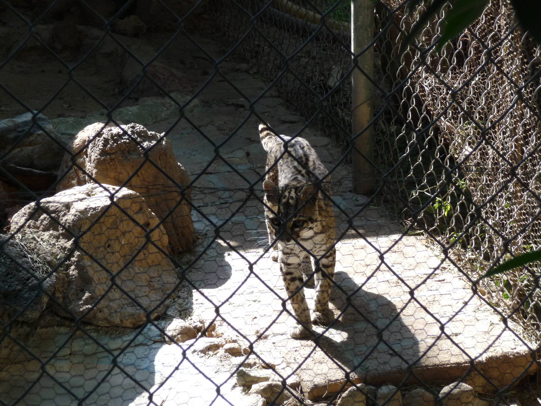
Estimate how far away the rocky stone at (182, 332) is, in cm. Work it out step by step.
Endpoints: (164, 331), (196, 331)
Physical span ≈ 6.5 cm
Apparent span = 196 − 164 = 32 px
Focal length ≈ 1500 px
Depth = focal length × physical span ÷ apparent span = 1500 × 6.5 ÷ 32 = 304.7 cm
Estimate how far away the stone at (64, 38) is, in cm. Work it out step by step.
Endpoints: (67, 22), (67, 59)
Physical span ≈ 14.5 cm
Apparent span = 59 − 22 = 37 px
Depth = focal length × physical span ÷ apparent span = 1500 × 14.5 ÷ 37 = 587.8 cm
